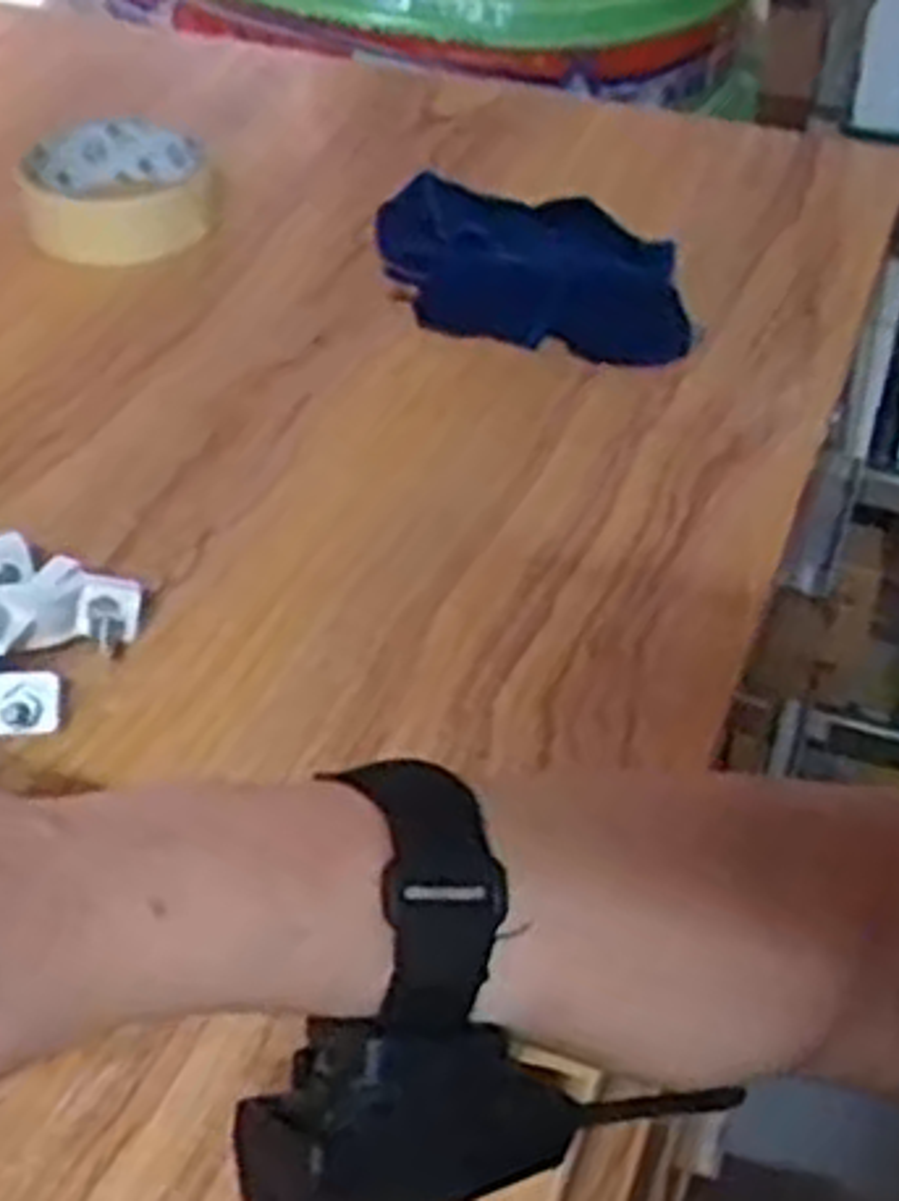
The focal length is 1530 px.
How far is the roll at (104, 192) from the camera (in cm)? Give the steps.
Endpoints: (20, 191), (214, 191)
Physical size ≈ 8.7 cm
Size in the image = 214 - 20 = 194 px
Depth = focal length · physical size / size in the image = 1530 · 8.7 / 194 = 68.6 cm
